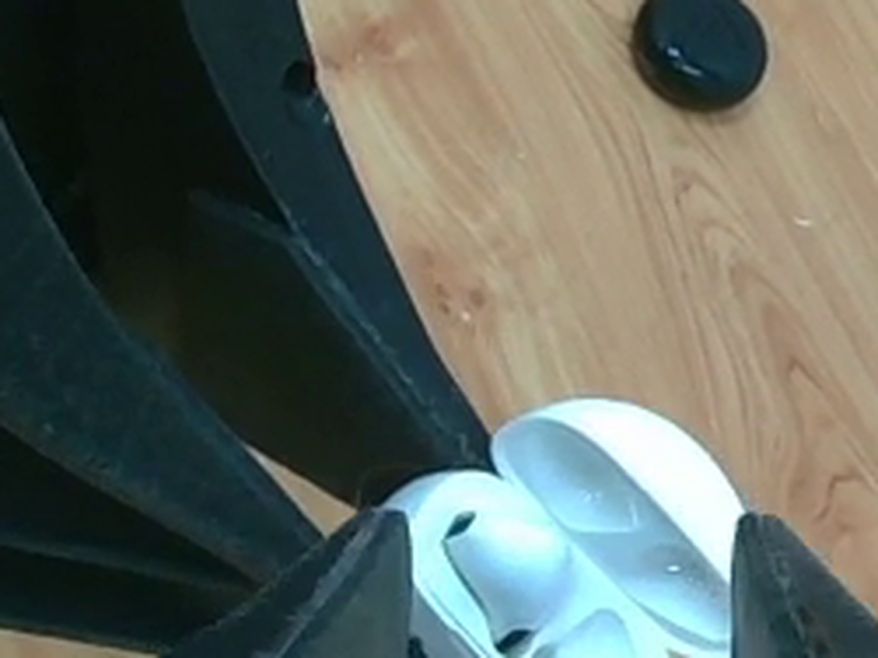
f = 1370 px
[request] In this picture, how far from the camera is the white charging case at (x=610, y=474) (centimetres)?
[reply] 17.8
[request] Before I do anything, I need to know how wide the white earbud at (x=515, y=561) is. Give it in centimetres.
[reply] 1.4
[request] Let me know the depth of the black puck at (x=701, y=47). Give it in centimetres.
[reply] 46.5
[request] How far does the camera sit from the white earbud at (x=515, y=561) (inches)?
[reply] 6.9
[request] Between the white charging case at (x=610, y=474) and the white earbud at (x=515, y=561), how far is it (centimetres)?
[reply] 1.7
